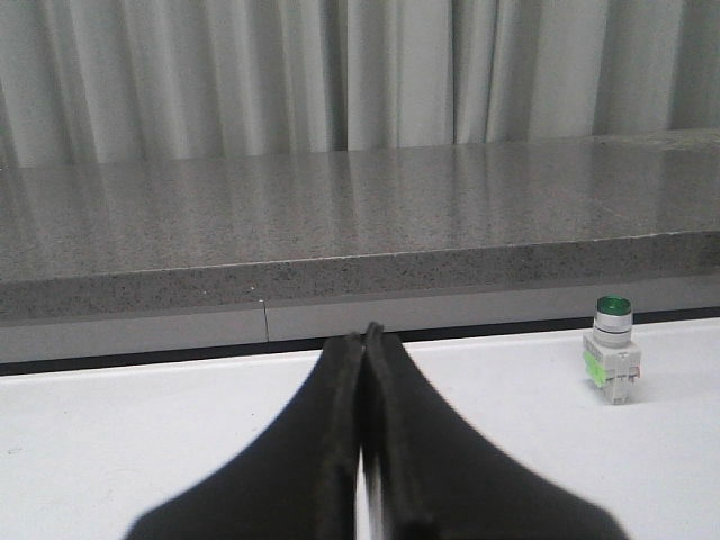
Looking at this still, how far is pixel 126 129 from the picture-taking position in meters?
1.090

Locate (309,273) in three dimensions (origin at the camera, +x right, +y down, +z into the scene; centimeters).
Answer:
(-4.8, 2.7, 52.0)

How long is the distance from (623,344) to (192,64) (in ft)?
2.983

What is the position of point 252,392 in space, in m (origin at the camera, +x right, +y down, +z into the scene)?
(-0.096, 0.130, 0.487)

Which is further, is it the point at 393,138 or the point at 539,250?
the point at 393,138

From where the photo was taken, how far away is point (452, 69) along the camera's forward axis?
1082 mm

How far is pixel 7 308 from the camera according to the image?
20.18 inches

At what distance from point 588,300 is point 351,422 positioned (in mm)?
511

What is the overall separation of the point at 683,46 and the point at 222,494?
130.0 cm

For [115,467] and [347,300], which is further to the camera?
[347,300]

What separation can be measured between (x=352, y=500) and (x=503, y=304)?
48.2cm

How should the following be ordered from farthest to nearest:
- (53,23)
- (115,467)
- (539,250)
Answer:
(53,23)
(539,250)
(115,467)

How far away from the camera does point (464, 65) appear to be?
107.7 cm

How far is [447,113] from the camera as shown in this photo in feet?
3.597

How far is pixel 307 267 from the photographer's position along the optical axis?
0.517 metres

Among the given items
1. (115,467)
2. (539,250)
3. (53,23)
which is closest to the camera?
(115,467)

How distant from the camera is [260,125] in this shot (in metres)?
1.079

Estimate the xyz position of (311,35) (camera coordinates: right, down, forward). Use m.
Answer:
(-0.093, -0.390, 1.032)

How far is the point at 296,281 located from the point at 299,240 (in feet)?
0.212

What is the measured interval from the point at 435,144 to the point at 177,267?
71.5 centimetres

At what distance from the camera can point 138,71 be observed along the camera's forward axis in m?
1.058

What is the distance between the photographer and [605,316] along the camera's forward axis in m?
0.423

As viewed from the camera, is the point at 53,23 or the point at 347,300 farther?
the point at 53,23
